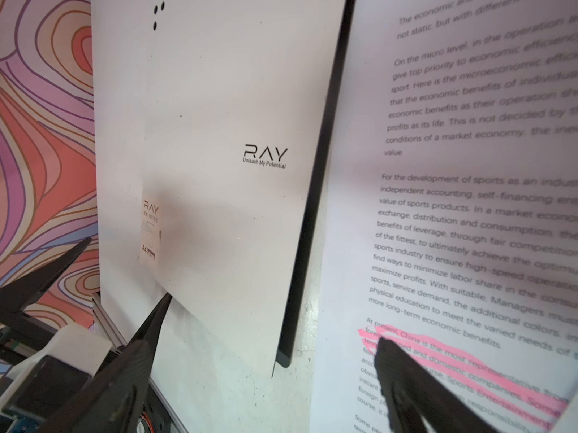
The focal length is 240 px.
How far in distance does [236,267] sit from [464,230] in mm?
168

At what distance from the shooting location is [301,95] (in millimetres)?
172

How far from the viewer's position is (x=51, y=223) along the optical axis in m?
0.48

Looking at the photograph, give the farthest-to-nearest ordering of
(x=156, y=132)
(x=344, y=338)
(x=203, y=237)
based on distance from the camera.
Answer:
(x=156, y=132)
(x=203, y=237)
(x=344, y=338)

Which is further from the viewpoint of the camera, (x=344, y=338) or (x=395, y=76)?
(x=344, y=338)

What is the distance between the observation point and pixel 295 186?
18.0 cm

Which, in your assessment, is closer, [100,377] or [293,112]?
[100,377]

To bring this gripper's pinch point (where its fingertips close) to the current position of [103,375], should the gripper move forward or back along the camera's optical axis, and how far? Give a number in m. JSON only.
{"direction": "back", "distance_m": 0.025}

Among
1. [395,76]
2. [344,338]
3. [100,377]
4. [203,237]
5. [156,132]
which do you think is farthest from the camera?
[156,132]

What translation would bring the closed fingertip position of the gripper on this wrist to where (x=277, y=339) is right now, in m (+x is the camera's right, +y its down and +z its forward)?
(0.002, 0.045, 0.107)

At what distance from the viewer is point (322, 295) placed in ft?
0.57

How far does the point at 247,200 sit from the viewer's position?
207 millimetres

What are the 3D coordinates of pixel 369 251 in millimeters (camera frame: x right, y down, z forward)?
(47, 20, 153)

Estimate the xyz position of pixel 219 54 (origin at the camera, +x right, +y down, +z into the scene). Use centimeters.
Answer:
(-6.6, -14.1, 21.8)

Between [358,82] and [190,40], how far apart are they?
0.20 m

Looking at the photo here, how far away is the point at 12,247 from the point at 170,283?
434 millimetres

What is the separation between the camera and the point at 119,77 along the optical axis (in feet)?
1.21

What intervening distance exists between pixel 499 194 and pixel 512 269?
0.03 m

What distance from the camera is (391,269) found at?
0.481 ft

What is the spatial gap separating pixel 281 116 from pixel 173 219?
186mm

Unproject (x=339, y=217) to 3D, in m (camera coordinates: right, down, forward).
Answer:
(0.031, 0.001, 0.162)

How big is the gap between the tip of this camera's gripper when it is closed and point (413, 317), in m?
0.09

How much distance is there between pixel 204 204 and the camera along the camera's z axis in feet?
0.80

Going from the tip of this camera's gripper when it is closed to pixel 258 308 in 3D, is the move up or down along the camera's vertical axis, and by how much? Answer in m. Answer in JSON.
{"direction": "down", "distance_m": 0.025}

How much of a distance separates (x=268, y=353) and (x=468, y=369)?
136 mm

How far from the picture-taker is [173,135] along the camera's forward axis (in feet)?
0.90

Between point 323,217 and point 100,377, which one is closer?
point 100,377
